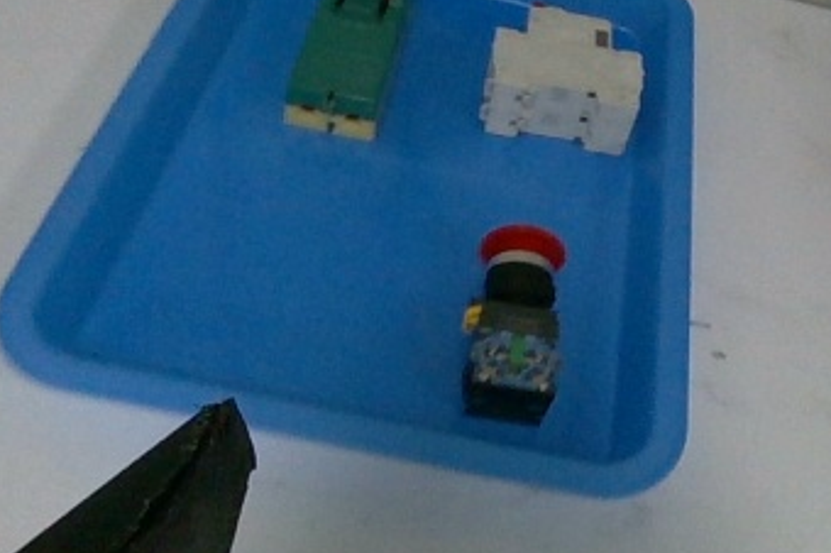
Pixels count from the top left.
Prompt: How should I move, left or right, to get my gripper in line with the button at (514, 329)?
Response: left

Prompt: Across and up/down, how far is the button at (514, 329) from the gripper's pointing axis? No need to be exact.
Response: 2 cm left and 16 cm down

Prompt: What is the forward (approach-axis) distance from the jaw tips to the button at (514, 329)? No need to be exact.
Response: 23 cm

